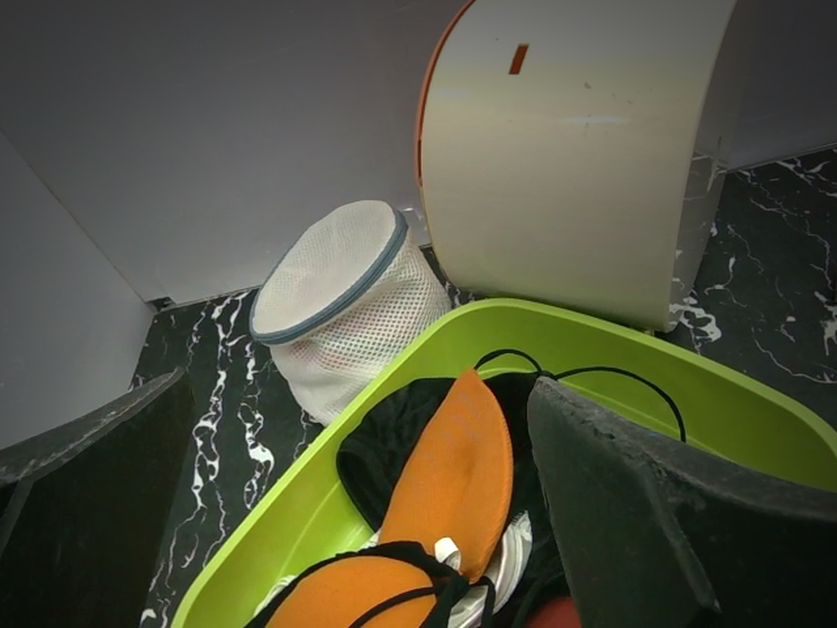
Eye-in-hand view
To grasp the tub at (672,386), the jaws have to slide right.
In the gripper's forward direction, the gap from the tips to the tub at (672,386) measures 121mm.
